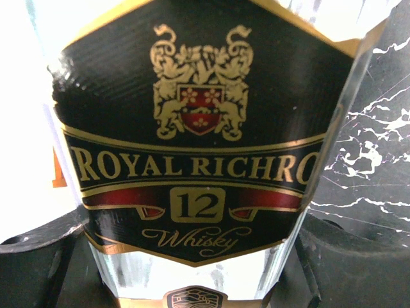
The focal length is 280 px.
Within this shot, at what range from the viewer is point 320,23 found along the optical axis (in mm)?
47

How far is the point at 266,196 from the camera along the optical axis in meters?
0.06

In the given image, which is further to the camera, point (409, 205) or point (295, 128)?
point (409, 205)

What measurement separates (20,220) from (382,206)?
58.7 cm

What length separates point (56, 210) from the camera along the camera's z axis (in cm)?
54.2

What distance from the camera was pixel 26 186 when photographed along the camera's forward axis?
525 mm

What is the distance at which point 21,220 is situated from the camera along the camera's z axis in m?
0.52

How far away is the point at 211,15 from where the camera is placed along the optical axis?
0.04 metres

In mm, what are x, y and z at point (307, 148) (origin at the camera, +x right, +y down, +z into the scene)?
(21, -1, 58)

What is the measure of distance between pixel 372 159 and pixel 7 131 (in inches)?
23.44

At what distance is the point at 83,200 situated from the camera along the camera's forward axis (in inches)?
2.41

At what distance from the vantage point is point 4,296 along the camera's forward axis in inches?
1.15

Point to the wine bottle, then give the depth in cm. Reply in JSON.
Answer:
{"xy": [199, 129], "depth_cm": 5.4}

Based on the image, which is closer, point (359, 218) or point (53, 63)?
point (53, 63)

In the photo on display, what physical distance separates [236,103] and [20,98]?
60.5 centimetres

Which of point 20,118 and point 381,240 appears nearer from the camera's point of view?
point 381,240

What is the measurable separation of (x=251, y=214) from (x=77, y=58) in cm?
4.8

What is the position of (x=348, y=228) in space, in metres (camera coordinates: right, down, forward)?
(0.151, 0.079, 0.293)
